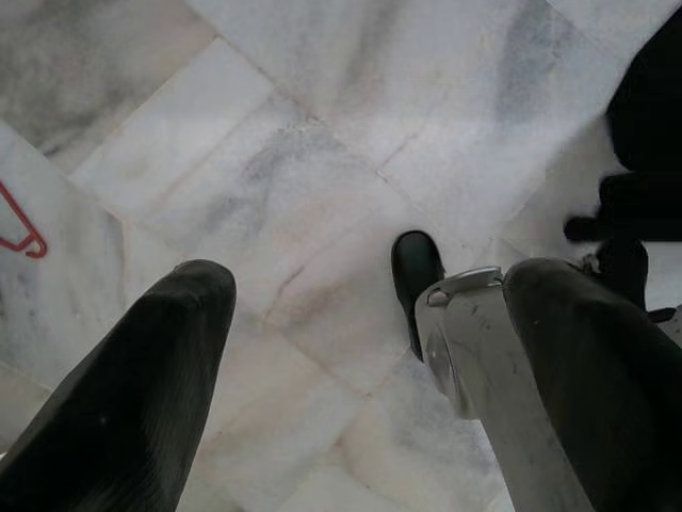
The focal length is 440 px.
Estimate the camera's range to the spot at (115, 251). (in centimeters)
65.9 centimeters
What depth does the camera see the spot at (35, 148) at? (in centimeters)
65.3 centimeters
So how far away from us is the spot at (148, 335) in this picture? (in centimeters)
6.6 centimeters
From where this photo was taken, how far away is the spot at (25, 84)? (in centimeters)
64.4 centimeters
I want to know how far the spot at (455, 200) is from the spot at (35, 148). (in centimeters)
63.1 centimeters
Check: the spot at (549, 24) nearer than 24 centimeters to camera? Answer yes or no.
no
